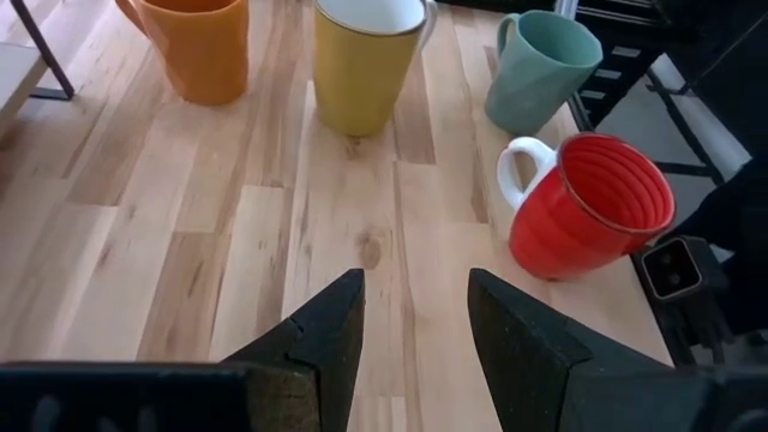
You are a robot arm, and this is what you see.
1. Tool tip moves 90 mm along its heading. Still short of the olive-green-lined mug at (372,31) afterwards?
Yes.
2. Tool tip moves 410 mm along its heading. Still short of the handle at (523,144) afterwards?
No.
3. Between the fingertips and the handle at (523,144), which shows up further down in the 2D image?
The fingertips.
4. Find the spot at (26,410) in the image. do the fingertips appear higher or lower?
Higher.
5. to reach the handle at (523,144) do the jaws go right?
Yes.
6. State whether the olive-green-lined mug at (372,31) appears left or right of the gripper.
Left.
